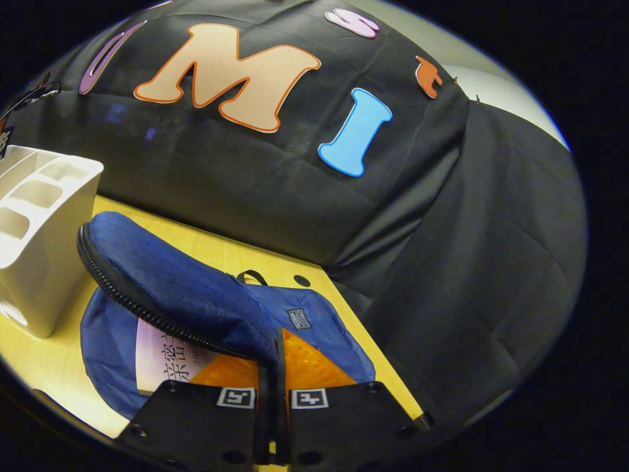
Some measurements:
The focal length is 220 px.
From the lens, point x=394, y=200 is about 26.7 inches away.
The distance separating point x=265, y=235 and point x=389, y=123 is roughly 21.3 inches.
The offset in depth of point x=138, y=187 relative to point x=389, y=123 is -6.0 inches.
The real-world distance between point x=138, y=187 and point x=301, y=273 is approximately 20.9 inches.
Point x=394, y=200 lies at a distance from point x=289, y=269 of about 17.2 inches.
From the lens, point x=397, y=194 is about 26.4 inches away.
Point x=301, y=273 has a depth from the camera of 24.0 inches.
